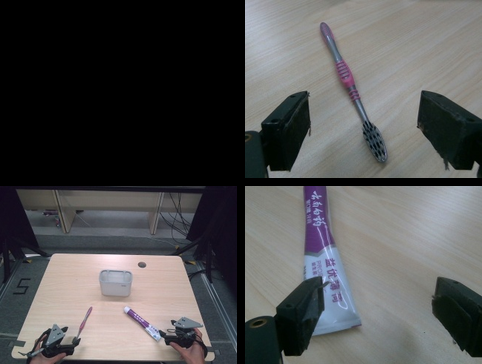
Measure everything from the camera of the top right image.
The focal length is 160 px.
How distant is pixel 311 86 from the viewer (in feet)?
0.528

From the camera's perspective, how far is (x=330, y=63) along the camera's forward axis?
0.180 m

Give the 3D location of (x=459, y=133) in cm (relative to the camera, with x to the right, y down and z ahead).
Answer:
(3.9, 1.8, 6.8)

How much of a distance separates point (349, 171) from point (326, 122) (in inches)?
1.75

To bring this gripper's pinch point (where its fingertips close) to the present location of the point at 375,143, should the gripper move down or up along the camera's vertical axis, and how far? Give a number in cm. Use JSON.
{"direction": "down", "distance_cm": 3.5}

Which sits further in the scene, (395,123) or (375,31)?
(375,31)

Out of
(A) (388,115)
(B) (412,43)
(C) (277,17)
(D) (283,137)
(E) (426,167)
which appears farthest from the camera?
(C) (277,17)

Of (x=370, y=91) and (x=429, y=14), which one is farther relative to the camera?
(x=429, y=14)

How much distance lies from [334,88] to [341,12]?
13.9 cm

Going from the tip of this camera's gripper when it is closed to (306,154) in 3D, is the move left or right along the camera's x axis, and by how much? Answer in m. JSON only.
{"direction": "left", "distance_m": 0.047}

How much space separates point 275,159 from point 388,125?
0.097 meters

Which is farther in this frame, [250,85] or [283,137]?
[250,85]

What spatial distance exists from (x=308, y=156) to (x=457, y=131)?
105 millimetres

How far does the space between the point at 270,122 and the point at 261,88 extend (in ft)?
0.379

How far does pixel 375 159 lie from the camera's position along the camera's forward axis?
12.5 centimetres

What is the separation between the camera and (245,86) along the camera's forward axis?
0.157 metres

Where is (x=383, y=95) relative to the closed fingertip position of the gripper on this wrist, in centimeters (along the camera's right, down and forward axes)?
(1.9, -0.1, 4.6)

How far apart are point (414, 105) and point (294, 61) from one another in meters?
0.138

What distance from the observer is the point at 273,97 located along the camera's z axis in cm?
15.2

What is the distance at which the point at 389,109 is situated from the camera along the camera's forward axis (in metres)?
0.151

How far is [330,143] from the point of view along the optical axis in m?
0.130

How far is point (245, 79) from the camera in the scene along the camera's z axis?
0.530 feet

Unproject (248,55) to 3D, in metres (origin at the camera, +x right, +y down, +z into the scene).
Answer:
(-0.138, -0.040, 0.182)

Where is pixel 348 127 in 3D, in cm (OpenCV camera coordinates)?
(-1.3, 3.3, 13.9)

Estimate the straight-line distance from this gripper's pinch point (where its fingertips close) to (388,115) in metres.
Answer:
0.043

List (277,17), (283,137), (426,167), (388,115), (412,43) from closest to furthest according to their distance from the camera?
(283,137)
(426,167)
(388,115)
(412,43)
(277,17)

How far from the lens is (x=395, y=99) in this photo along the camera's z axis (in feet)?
0.516
